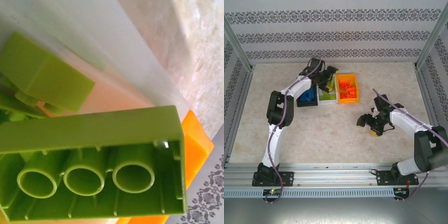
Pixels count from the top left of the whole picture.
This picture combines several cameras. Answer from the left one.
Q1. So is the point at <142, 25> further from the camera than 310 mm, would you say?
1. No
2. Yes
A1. 1.

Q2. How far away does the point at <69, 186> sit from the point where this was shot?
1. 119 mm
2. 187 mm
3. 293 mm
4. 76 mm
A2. 4.

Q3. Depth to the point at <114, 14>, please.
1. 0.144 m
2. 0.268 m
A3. 1.

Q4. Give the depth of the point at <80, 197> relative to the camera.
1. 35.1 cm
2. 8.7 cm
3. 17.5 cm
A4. 2.

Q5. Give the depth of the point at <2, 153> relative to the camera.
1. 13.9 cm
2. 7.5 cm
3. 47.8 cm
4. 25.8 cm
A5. 2.

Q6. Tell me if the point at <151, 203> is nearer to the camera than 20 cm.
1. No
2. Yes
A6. 2.

